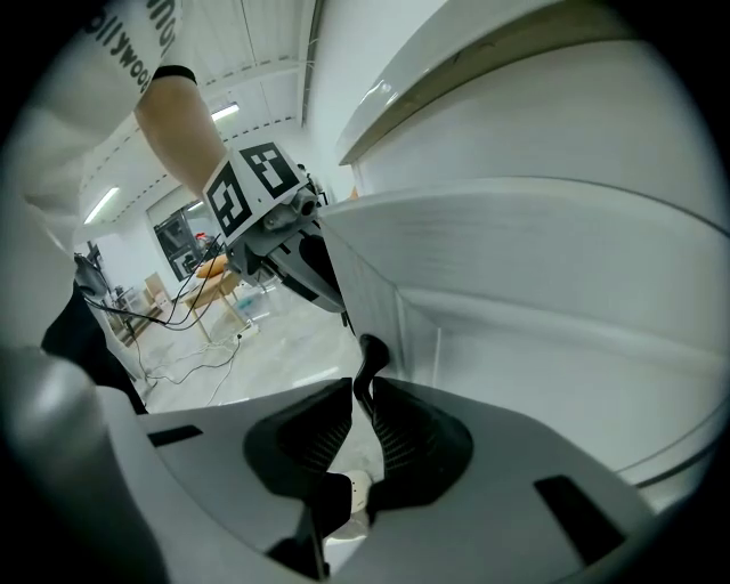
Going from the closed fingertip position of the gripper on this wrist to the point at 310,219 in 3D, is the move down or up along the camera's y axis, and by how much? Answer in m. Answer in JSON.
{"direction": "up", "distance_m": 0.143}

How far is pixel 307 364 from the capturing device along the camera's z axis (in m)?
0.846

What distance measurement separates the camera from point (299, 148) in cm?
289.3

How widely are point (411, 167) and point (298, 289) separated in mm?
210

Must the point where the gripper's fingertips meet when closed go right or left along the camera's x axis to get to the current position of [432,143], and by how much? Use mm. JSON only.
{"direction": "right", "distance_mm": 82}

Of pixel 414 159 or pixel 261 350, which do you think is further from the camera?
pixel 261 350

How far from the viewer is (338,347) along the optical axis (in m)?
0.910

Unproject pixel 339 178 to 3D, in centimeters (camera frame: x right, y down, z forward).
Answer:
(-27.6, -143.7, 188.7)

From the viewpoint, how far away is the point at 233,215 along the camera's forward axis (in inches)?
4.79

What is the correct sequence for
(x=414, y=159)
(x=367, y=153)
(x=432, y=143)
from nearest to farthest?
(x=432, y=143) < (x=414, y=159) < (x=367, y=153)

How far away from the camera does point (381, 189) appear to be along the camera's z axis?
29.1cm

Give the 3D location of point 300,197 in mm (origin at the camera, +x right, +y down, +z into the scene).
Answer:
(-64, -101, 160)

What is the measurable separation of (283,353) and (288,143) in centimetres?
414.4

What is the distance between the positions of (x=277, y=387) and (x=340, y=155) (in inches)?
37.51

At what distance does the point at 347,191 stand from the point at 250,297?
5.602ft

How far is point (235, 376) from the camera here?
32.72 inches

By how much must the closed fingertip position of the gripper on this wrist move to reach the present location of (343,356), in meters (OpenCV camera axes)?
(-0.084, 0.267, 0.741)

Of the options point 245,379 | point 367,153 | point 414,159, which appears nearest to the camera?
point 414,159

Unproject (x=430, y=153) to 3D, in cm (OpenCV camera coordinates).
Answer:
(7.6, -15.6, 15.1)

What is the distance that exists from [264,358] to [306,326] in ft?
1.119

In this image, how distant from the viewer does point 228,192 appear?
112mm

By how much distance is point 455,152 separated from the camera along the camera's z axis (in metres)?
0.124

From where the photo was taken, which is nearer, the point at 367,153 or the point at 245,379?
the point at 367,153

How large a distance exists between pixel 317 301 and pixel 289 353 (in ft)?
2.987

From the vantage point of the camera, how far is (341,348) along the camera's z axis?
0.900m

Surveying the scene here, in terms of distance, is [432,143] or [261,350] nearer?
[432,143]

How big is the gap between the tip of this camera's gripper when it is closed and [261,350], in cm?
114.5
